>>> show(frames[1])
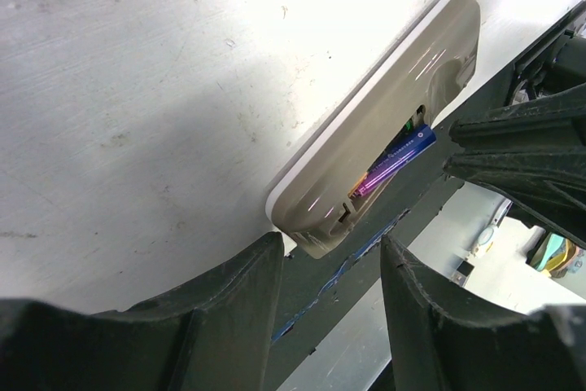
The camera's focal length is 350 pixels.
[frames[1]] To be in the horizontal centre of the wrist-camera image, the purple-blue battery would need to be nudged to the left.
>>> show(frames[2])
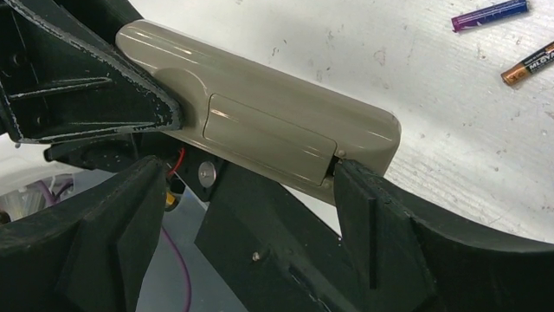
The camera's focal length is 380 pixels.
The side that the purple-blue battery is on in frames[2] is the right.
